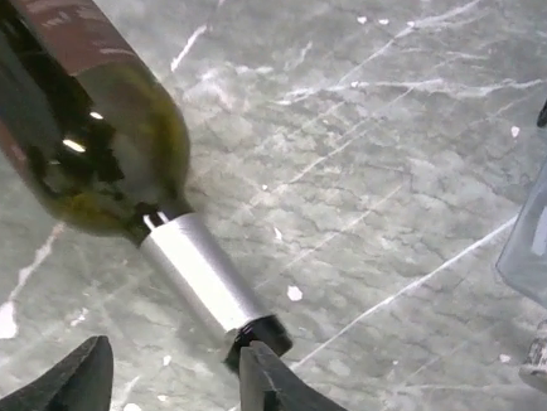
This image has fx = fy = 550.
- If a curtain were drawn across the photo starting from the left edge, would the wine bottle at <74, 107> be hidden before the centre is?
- Yes.
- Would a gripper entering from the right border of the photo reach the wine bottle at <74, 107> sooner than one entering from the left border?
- No.
